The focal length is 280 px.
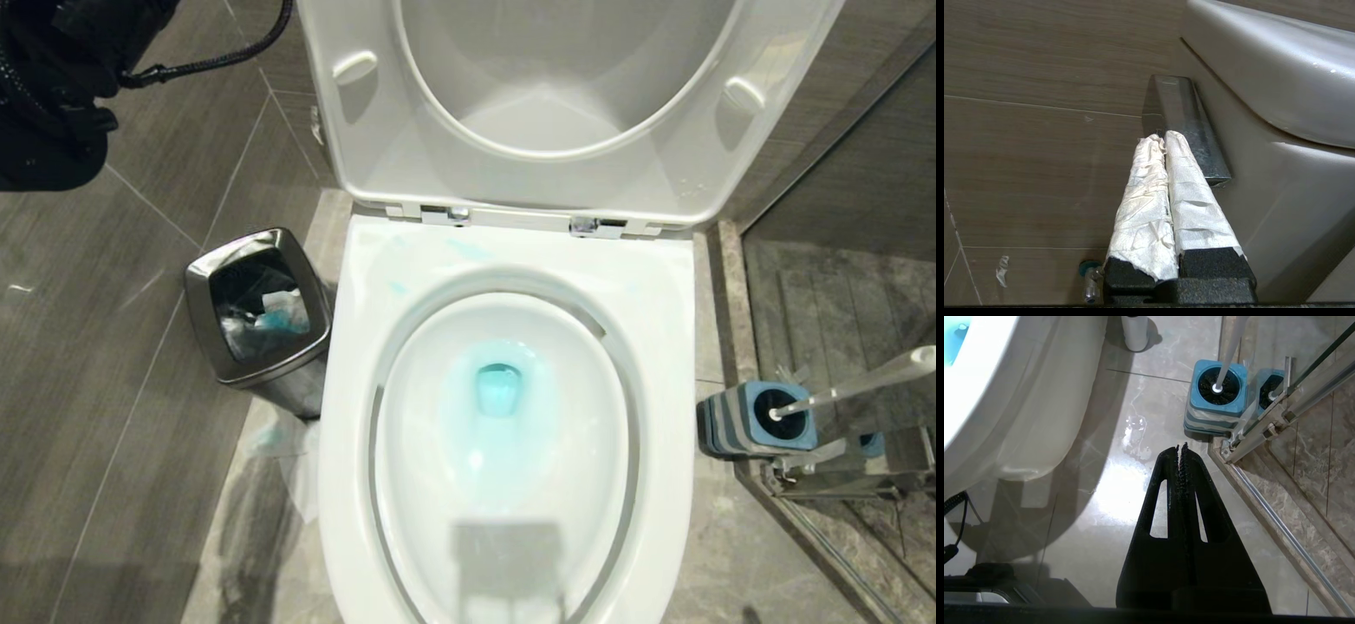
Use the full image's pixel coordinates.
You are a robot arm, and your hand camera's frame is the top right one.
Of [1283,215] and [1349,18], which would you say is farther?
[1349,18]

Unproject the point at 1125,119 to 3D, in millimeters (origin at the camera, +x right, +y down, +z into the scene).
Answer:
(-34, -49, 395)

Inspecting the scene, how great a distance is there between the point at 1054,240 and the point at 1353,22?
576mm

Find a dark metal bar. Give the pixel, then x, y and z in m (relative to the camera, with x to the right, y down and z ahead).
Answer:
(1190, 128), at (0.022, -0.014, 0.151)

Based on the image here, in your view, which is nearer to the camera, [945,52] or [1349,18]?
[945,52]

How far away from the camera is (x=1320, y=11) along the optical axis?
0.35 metres

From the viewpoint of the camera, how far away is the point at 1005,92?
0.34m

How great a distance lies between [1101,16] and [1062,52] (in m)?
0.06

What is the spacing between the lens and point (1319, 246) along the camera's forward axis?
0.477 feet

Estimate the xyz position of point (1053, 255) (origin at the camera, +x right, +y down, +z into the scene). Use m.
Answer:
(-0.196, 0.208, 0.558)

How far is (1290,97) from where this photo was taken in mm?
110

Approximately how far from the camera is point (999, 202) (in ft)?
1.47

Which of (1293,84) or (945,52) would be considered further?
(945,52)

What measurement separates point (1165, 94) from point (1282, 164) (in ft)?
0.26

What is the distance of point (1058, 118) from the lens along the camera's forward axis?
1.230ft

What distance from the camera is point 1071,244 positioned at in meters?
0.55

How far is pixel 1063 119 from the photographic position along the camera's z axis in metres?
0.38

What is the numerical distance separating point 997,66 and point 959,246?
0.36m
